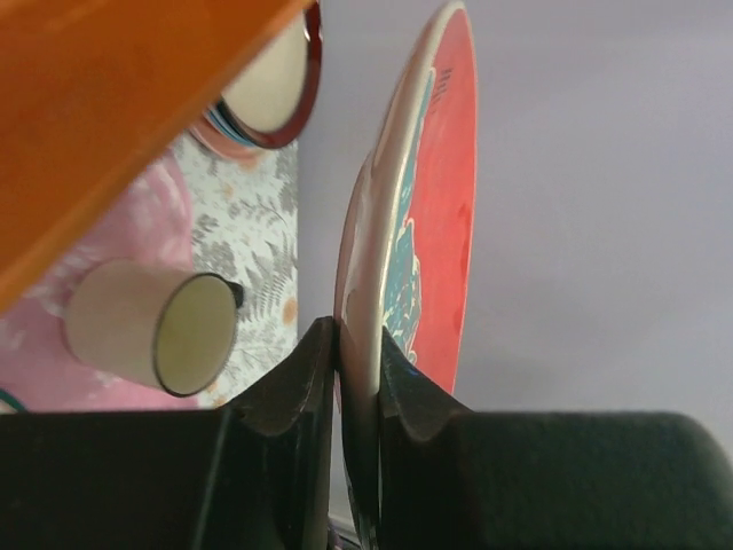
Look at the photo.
distance camera to pixel (x=363, y=47) = 55.6 centimeters
Euclidean distance pixel (x=218, y=253) to pixel (x=669, y=158) = 49.2 centimeters
pixel (x=669, y=158)-pixel (x=575, y=461) closer to camera = pixel (x=575, y=461)
pixel (x=218, y=253) depth (from camera) = 46.0 centimeters
depth of pixel (x=725, y=327) = 50.1 centimeters
point-to-point distance pixel (x=725, y=327)–pixel (x=730, y=433) = 13.7 centimeters
